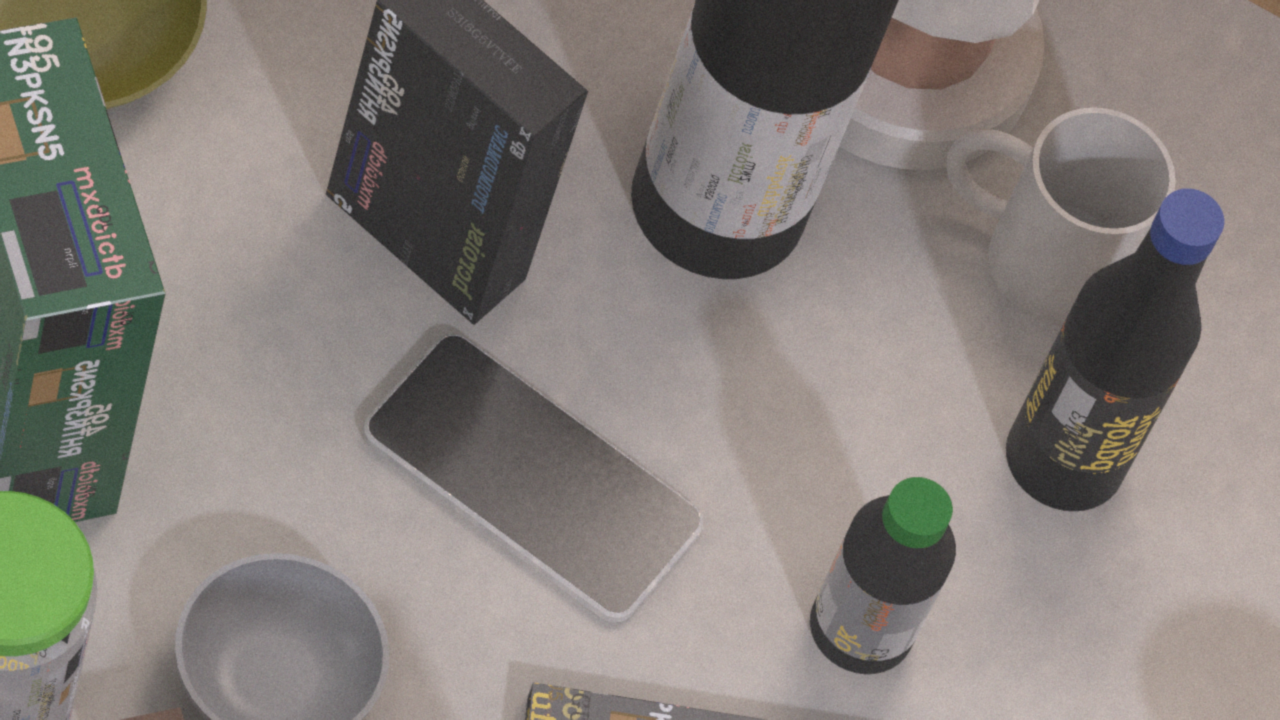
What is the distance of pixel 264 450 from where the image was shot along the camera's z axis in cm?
265.4

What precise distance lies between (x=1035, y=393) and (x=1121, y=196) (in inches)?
5.65

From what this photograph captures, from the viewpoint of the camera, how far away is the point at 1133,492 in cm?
273.0

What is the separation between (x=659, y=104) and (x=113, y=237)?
1.153 feet

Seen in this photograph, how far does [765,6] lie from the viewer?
8.358 ft

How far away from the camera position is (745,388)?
2.719 meters

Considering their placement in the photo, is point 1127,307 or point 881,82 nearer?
point 1127,307

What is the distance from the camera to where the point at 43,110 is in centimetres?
247.7

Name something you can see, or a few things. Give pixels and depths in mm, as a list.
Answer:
- mug (1067, 203): 2798 mm

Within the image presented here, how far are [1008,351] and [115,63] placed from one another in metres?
0.458

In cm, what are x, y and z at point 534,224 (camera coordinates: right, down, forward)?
(-5.0, -6.4, 266.5)

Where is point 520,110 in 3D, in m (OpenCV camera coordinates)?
(-0.054, -0.114, 2.562)

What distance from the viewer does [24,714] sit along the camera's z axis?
2.483 m

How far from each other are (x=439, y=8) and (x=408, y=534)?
25.2 centimetres

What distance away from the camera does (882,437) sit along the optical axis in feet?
8.922

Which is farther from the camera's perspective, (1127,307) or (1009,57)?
(1009,57)

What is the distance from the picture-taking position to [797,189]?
2.684 meters
